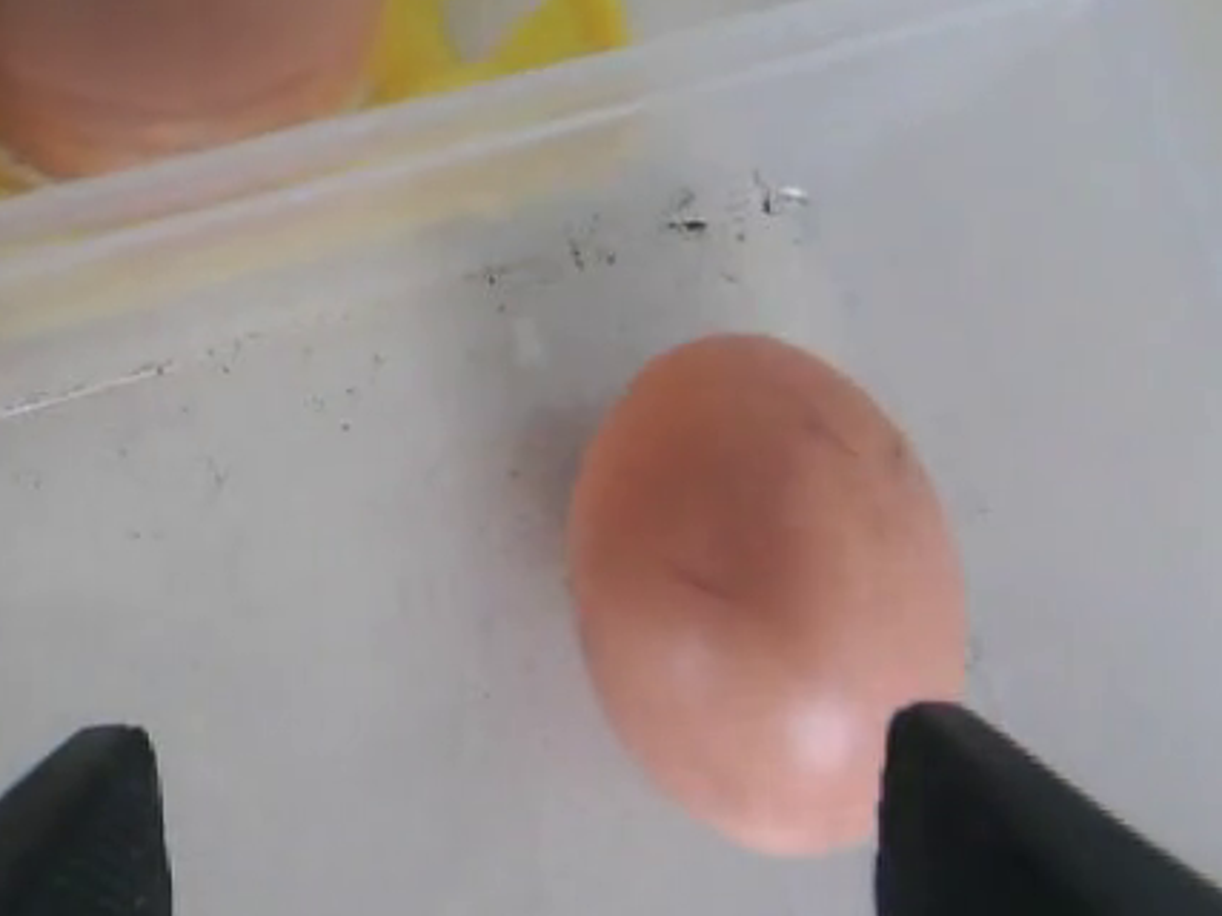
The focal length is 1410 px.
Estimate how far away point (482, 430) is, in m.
0.18
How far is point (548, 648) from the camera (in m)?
0.18
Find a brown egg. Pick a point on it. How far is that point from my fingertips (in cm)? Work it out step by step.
Where the fingertips would meet: pixel (520, 821), depth ≈ 12.0 cm
Brown egg: pixel (765, 568), depth ≈ 14.5 cm
Ahead = object depth − fingertip depth = 14.5 − 12.0 = 2.5 cm
Right of the fingertips ≈ 2.5 cm
Down from the fingertips ≈ -1.9 cm
Straight-line distance = √(ahead² + right² + down²) = √(2.5² + 2.5² + (-1.9)²) = 4.0 cm
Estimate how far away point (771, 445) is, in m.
0.14
